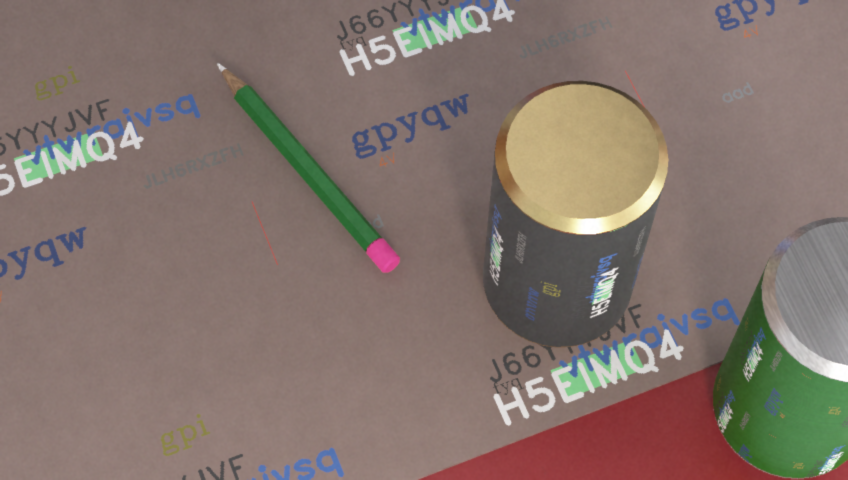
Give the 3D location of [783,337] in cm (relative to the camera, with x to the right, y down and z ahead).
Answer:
(13.0, 3.5, 63.1)

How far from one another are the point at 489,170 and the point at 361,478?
0.16 meters

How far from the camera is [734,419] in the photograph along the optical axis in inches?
28.08

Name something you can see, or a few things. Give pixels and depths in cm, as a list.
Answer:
- pencil (312,173): 78.1 cm

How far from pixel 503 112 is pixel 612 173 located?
0.519 feet

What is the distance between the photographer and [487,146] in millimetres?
799

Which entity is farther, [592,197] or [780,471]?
[780,471]

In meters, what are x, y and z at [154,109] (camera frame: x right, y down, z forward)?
(-0.124, -0.060, 0.805)

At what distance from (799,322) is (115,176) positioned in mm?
324

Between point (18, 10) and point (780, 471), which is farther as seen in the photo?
point (18, 10)

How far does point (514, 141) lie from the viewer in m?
0.66

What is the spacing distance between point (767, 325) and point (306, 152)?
0.802 feet

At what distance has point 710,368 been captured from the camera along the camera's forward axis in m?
0.76

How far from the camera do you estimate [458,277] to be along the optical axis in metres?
0.77

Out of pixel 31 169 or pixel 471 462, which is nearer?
pixel 471 462

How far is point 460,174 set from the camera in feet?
2.60

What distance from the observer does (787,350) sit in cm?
63.0

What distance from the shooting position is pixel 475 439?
739 millimetres
